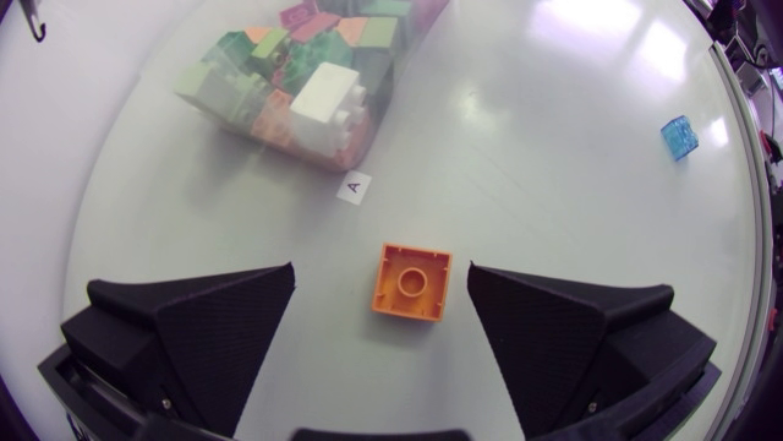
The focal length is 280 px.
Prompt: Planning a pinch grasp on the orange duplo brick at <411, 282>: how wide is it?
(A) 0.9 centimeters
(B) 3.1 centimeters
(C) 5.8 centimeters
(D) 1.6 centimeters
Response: B

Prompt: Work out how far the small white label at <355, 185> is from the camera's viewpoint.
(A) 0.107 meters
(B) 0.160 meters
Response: B

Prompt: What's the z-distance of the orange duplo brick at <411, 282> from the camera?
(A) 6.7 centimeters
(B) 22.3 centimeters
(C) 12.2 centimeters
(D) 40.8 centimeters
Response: C

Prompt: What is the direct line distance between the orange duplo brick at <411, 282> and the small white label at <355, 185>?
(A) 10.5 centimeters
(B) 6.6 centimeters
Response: B

